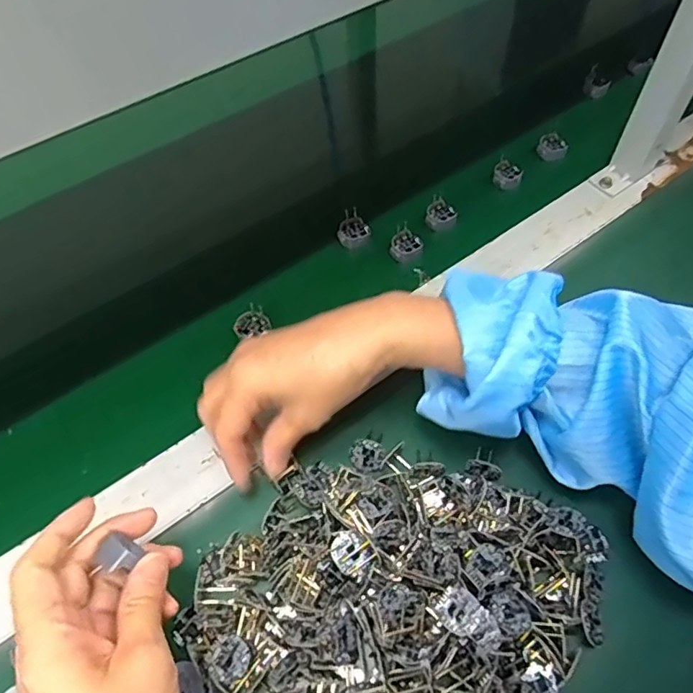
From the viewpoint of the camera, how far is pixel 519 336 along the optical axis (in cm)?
30.7

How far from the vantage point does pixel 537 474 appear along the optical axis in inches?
15.00

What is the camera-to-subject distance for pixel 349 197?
0.616 m

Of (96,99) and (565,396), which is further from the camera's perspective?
(96,99)

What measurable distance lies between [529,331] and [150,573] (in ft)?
0.776

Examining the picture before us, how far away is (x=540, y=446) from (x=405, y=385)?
10.0 centimetres

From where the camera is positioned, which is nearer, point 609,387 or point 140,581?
point 140,581

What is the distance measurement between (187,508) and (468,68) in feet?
2.981

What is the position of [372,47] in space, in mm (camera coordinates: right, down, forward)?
(36, -415, 772)

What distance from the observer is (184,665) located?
0.324 m

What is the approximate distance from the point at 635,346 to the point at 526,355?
0.217 feet

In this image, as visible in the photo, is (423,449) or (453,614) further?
(423,449)

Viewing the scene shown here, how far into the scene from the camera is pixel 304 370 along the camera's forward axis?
12.54 inches

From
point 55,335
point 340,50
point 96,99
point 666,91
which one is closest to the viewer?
point 666,91

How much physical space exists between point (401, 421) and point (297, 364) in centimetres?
11.6

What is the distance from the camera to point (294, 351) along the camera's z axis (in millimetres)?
322

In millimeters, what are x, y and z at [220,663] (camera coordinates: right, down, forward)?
(-69, 173, 314)

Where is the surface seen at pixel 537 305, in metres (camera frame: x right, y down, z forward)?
(0.109, -0.023, 0.318)

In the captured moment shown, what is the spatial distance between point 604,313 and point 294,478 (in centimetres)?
23.0

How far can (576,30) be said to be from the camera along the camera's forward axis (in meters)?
0.979

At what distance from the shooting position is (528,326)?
1.026 ft

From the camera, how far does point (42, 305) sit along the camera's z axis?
1005 millimetres

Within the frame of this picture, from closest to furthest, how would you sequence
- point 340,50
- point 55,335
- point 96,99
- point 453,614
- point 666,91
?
point 453,614
point 666,91
point 96,99
point 340,50
point 55,335
